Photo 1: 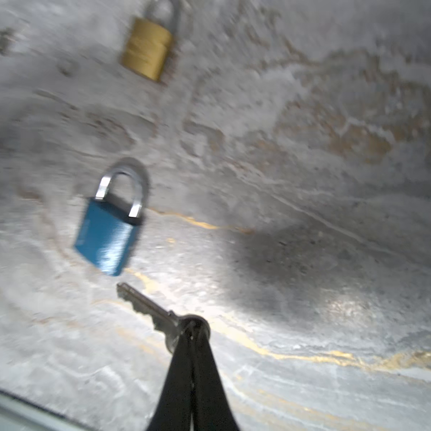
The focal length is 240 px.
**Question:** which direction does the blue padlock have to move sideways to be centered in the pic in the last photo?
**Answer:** Right

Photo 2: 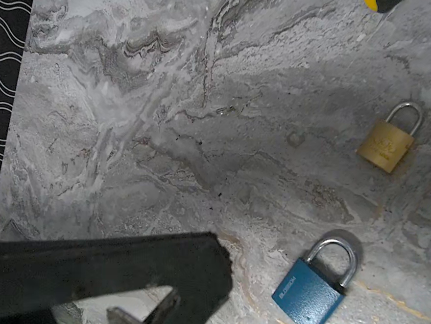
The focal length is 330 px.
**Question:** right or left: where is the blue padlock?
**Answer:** Right

